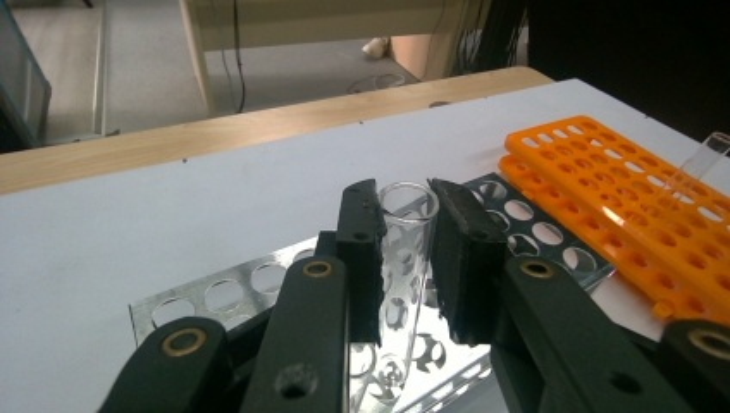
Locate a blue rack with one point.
blue rack not visible
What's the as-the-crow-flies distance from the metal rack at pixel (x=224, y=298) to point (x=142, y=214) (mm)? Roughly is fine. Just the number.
184
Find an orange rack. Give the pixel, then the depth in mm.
(x=605, y=191), 311 mm
